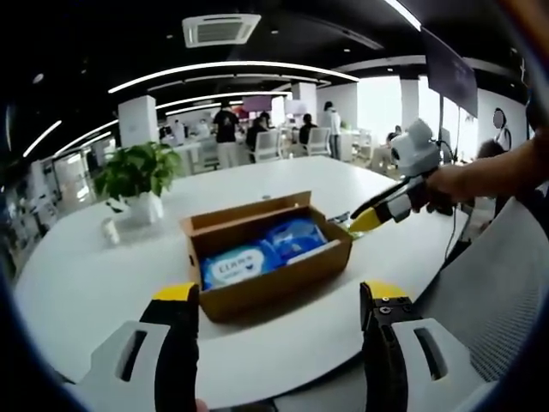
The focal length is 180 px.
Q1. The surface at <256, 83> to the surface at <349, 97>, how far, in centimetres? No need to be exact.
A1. It comes to 350 centimetres.

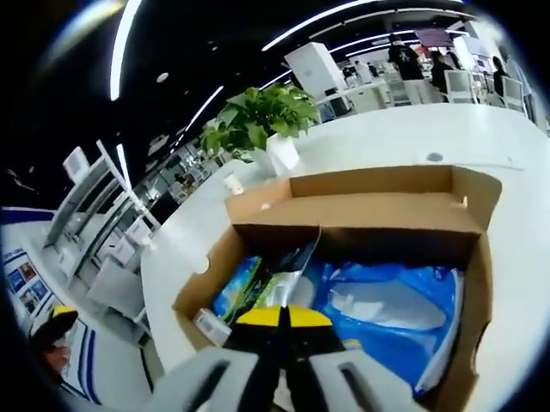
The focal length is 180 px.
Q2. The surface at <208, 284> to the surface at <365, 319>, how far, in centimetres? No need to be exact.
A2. It comes to 20 centimetres.

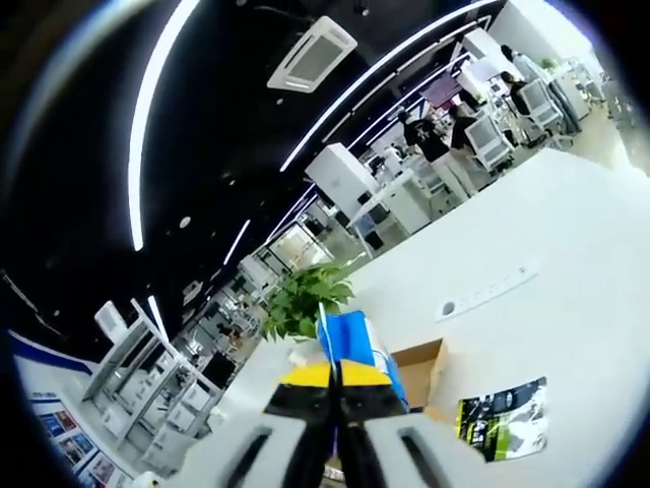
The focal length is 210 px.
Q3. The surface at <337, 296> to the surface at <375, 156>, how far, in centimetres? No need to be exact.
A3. It comes to 647 centimetres.

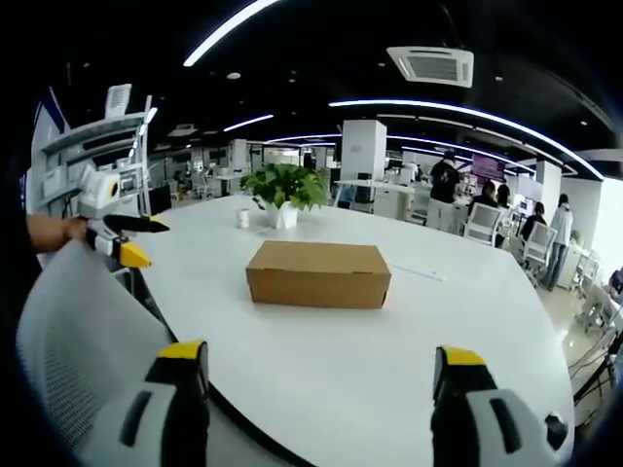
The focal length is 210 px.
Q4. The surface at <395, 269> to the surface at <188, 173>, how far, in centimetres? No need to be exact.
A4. It comes to 698 centimetres.

